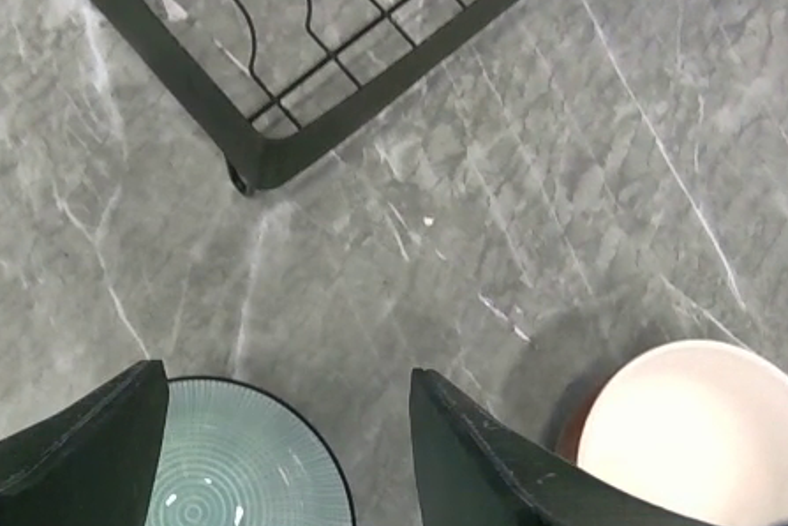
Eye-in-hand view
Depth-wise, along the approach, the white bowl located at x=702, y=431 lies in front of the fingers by 8cm.
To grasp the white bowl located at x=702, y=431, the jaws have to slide right.
